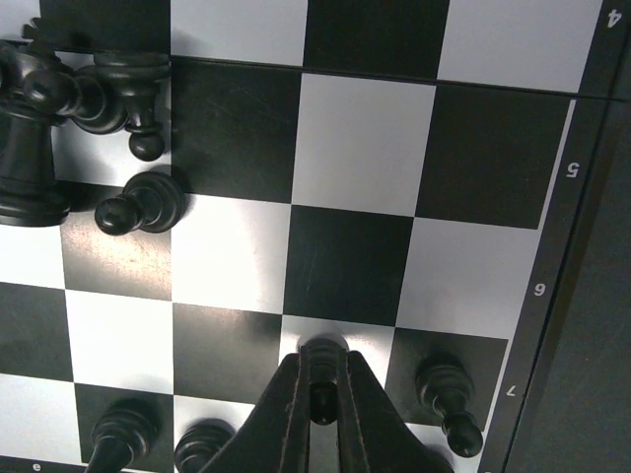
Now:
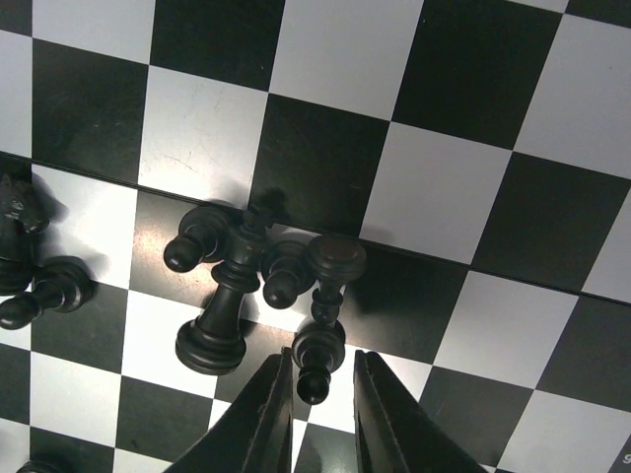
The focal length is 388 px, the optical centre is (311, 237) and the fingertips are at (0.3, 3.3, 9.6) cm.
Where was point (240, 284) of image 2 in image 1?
[27, 110]
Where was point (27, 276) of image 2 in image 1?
out of view
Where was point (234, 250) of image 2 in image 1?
[16, 75]
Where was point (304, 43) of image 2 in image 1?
out of view
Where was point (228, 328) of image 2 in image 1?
[29, 170]
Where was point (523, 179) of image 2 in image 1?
out of view
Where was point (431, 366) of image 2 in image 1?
[290, 205]
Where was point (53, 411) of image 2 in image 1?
out of view
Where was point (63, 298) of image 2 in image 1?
out of view
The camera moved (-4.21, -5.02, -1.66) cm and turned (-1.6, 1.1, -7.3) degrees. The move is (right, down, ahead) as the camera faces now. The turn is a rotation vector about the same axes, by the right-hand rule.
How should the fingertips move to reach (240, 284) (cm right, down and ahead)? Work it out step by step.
Same point in image 1: (27, 110)
Lens distortion: small
Corrected for the turn = (27, 110) rotated by (1.6, -1.1, 7.3) degrees = (32, 59)
Shift in y = 59 - 284 = -225 px
Pixels from centre = 59 - 237 = -178 px
Depth = (focal length · move down - pixels from centre · move ahead) / shift = (388 · (-5.02) - (-178) · (-1.66)) / (-225) = (-1947.76 - 295.48) / (-225) = -2243.24 / (-225) = 10.0 cm
Right of the camera = (x - centre x) · depth / focal length = (240 - 311) · 10.0 / 388 = -1.8 cm
Down from the camera = (y - centre y) · depth / focal length = (284 - 237) · 10.0 / 388 = 1.2 cm
Offset = (right, down, depth) - fingertips = (-1.8, 1.2, 10.0) - (0.3, 3.3, 9.6) = (-2.1, -2.1, 0.4) cm
Would closing now pinch that exact spot? maybe
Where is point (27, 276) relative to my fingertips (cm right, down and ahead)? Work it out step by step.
Same point in image 1: out of view, so can't triangulate
Depth by eye ≈ 10.9 cm
Right of the camera = (x - centre x) · depth / focal length = (27 - 311) · 10.9 / 388 = -8.0 cm
Down from the camera = (y - centre y) · depth / focal length = (276 - 237) · 10.9 / 388 = 1.1 cm
Offset = (right, down, depth) - fingertips = (-8.0, 1.1, 10.9) - (0.3, 3.3, 9.6) = (-8.3, -2.2, 1.3) cm
Would closing now pinch that exact spot? no
